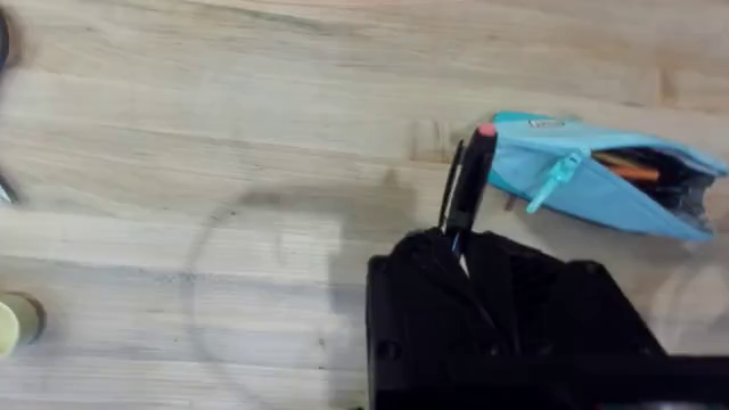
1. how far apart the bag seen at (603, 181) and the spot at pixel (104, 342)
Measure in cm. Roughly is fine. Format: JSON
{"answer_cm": 50}
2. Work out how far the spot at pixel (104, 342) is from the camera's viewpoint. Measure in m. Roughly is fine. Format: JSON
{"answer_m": 0.42}
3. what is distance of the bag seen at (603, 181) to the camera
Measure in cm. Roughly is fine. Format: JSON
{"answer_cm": 37}
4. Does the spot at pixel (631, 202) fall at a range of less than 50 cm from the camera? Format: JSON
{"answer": true}
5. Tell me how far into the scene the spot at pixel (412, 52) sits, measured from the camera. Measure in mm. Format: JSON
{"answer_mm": 447}
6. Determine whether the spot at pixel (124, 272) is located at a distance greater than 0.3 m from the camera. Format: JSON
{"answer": true}
